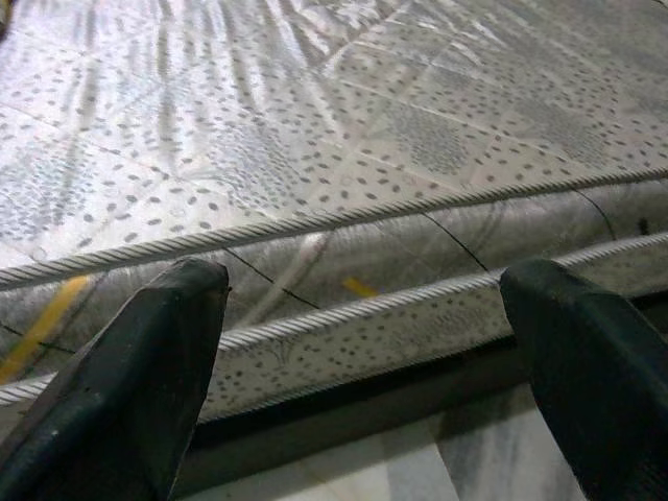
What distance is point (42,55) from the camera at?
Close to 40.4 cm.
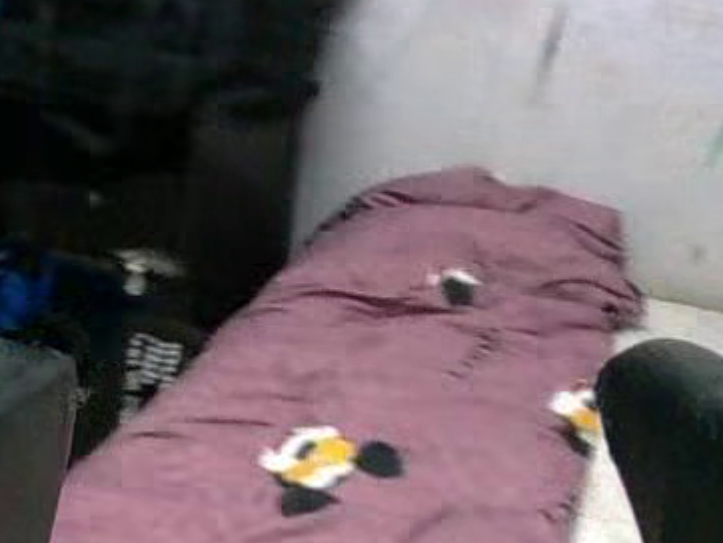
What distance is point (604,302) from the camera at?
Close to 114.7 cm.
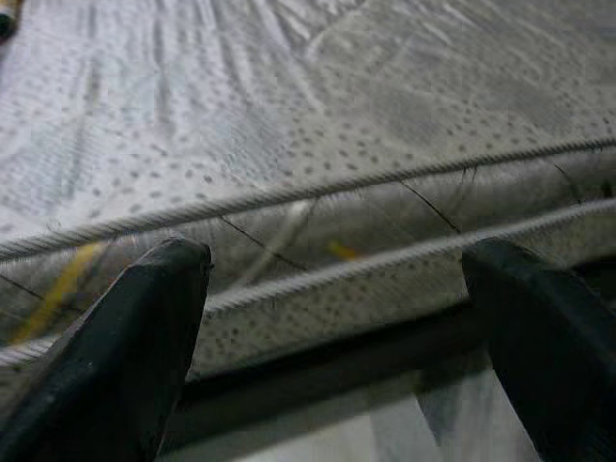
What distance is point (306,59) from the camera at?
Close to 43.3 cm.
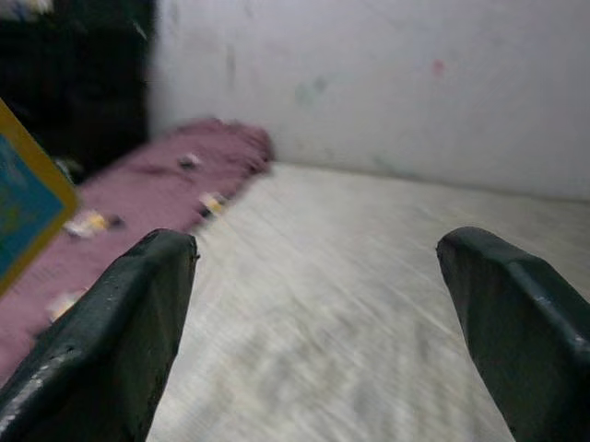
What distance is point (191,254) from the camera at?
Close to 10.1 cm.
